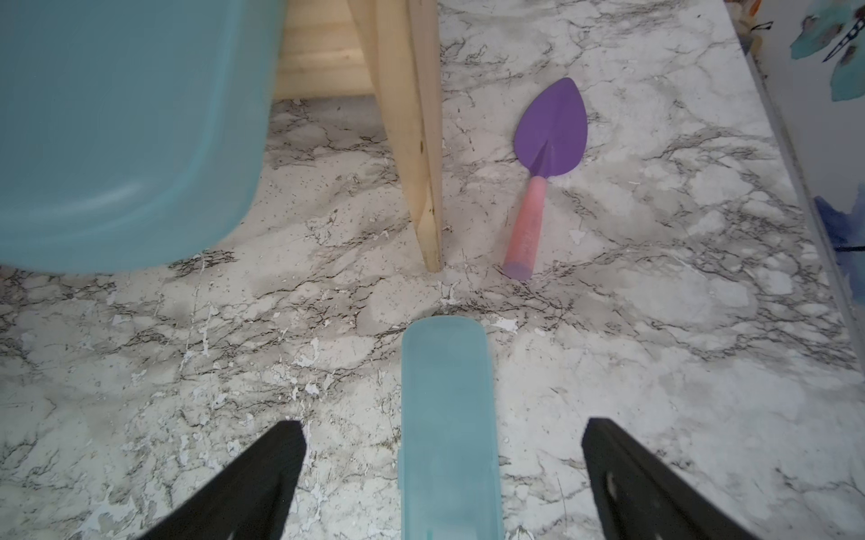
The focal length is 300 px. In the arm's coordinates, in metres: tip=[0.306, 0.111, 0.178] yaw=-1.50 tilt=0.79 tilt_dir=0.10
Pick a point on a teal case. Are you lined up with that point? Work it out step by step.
Teal case: pixel (448, 421)
Where the gripper would land if it went straight down: (442, 403)
Gap right in the image ≈ 0.004 m
Gap up in the image ≈ -0.013 m
Image right, in the arm's axes = (cos(yaw), sin(yaw)) = (cos(-1.50), sin(-1.50)) = (0.071, -0.997)
Image up, in the arm's axes = (-sin(yaw), cos(yaw)) = (0.997, 0.071)
Move = gap right × image right + gap up × image up = 0.004 × (0.071, -0.997) + (-0.013) × (0.997, 0.071) = (-0.013, -0.005) m
Goal = tip + move = (0.306, 0.111) + (-0.013, -0.005) = (0.293, 0.106) m
Length of the move = √((-0.013)² + (-0.005)²) = 0.014 m
Lined up (within 0.02 m)? 0.014 < 0.02, so yes
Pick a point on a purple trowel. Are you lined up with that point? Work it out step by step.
Purple trowel: pixel (553, 130)
Where the gripper would land if it went straight down: (442, 403)
Gap right in the image ≈ 0.117 m
Gap up in the image ≈ 0.250 m
Image right, in the arm's axes = (cos(yaw), sin(yaw)) = (cos(-1.50), sin(-1.50)) = (0.071, -0.997)
Image up, in the arm's axes = (-sin(yaw), cos(yaw)) = (0.997, 0.071)
Move = gap right × image right + gap up × image up = 0.117 × (0.071, -0.997) + 0.250 × (0.997, 0.071) = (0.258, -0.099) m
Goal = tip + move = (0.306, 0.111) + (0.258, -0.099) = (0.564, 0.012) m
Length of the move = √(0.258² + (-0.099)²) = 0.276 m
Lined up (within 0.02 m)? 0.276 ≥ 0.02, so no
